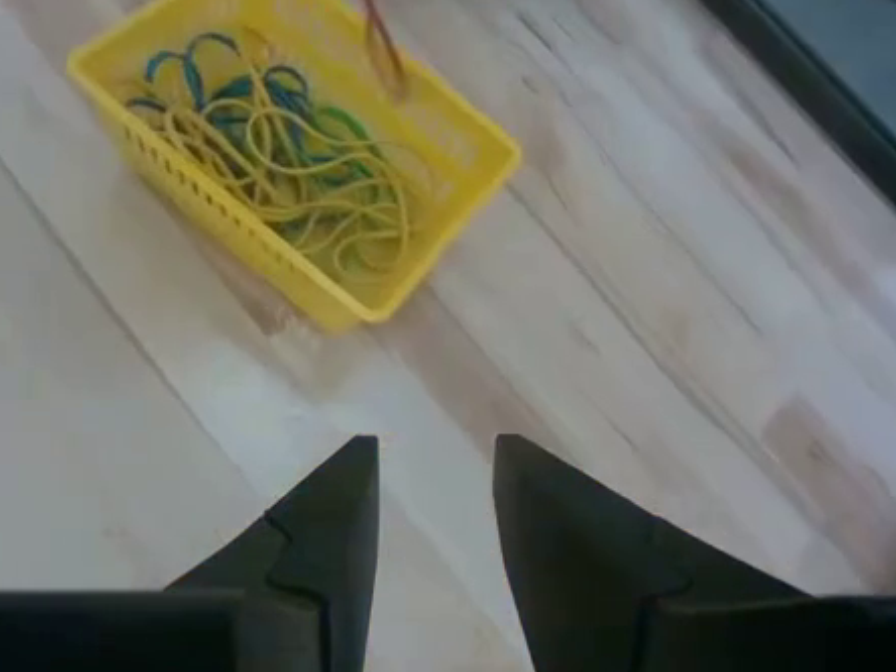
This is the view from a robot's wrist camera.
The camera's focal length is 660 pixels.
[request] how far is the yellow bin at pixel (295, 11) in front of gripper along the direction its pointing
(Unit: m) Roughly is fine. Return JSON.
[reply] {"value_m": 0.24}
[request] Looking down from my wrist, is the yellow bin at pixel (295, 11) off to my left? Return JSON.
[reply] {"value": true}
